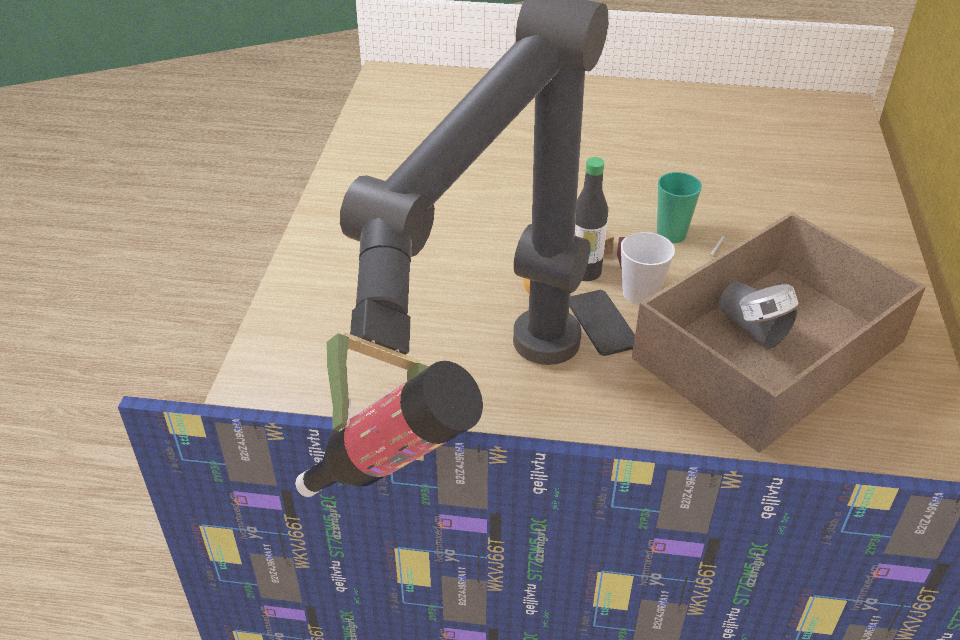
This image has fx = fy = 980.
From the camera, the cup at [676, 204] is more distant than the bottle at [398, 429] by 0.8 meters.
Looking at the point at [445, 104] and the point at [765, 235], what sits nearer the lens is the point at [765, 235].
The distance between the lens and the phone at [602, 322] is 1.6 meters.
Looking through the camera, the point at [646, 251] is about 1.7 meters away.
Seen from the camera, the point at [213, 164] lies further off than the point at [784, 245] by about 1.6 meters.
Taking depth into account, the bottle at [398, 429] and the cup at [676, 204] are 0.9 meters apart.
